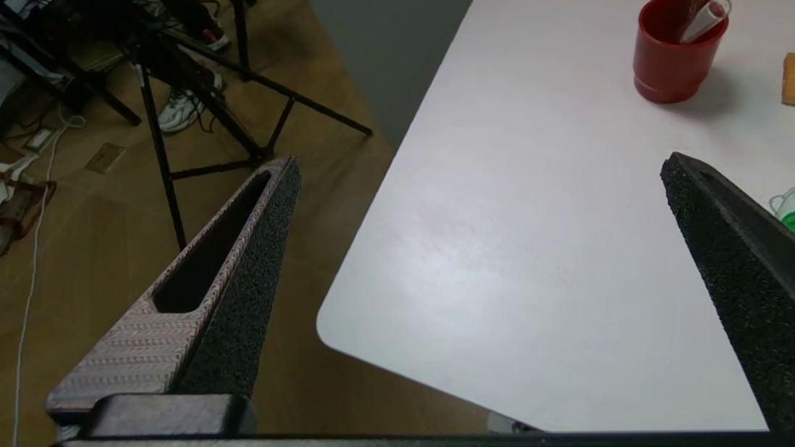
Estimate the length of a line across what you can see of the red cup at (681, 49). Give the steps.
True size ≈ 7.9 cm
Endpoints: (638, 31), (711, 62)
Apparent size = √((711 − 638)² + (62 − 31)²) = 79 px
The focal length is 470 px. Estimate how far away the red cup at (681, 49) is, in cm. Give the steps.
Depth = focal length × true size / apparent size = 470 × 7.9 / 79 = 47.0 cm
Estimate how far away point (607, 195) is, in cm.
47.4
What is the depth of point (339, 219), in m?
1.490
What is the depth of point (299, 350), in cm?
129.2
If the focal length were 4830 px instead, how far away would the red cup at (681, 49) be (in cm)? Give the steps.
Depth = focal length × true size / apparent size = 4830 × 7.9 / 79 = 483.0 cm
